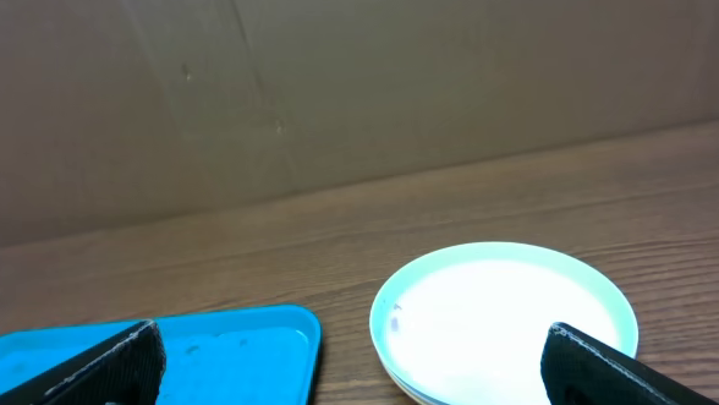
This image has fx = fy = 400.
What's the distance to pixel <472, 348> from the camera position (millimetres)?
295 millimeters
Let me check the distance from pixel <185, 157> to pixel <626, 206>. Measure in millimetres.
611 millimeters
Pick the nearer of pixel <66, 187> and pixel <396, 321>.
Pixel <396, 321>
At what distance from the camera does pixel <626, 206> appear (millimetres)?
428 millimeters
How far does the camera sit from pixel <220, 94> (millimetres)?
581 millimeters
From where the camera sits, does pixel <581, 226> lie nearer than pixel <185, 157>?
Yes
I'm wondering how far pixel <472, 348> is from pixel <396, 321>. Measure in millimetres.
64 millimeters
